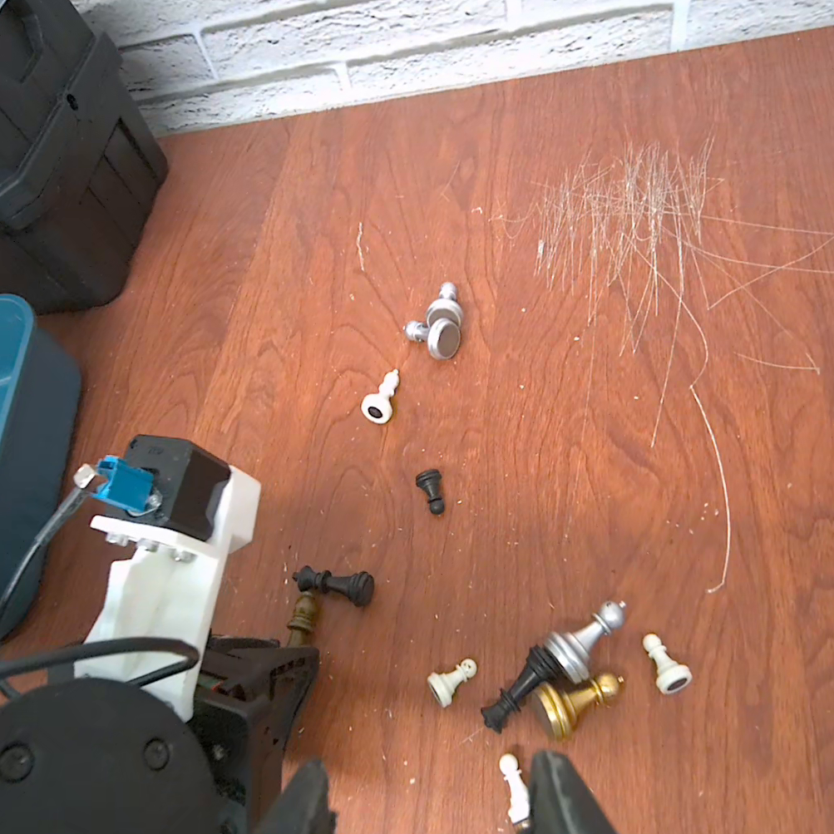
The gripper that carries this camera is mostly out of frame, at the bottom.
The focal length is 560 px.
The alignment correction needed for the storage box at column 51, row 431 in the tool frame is 10.8in left and 2.5in down.
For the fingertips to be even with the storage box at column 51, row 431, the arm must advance 11.8in.
